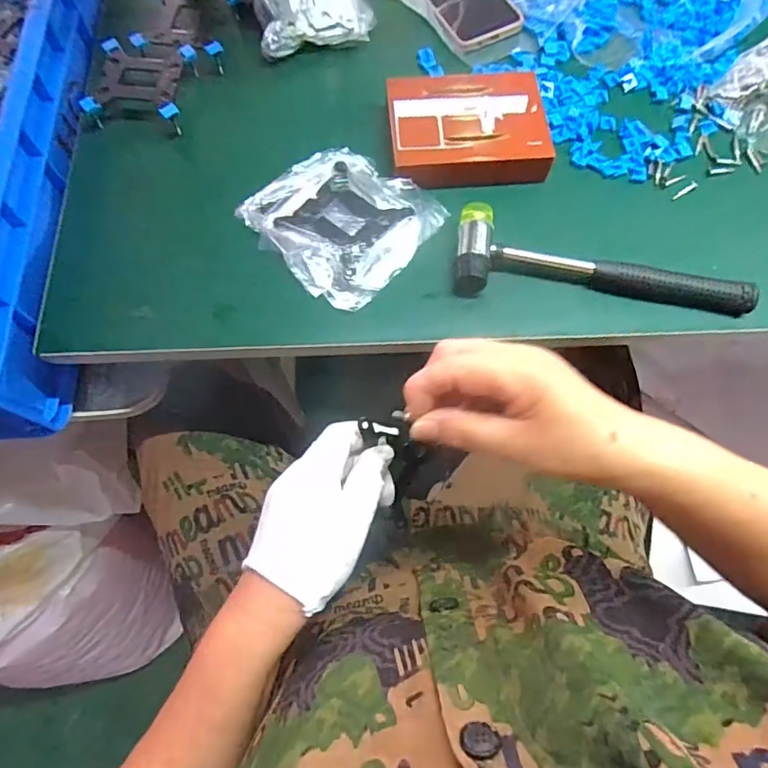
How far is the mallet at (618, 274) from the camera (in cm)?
43.2
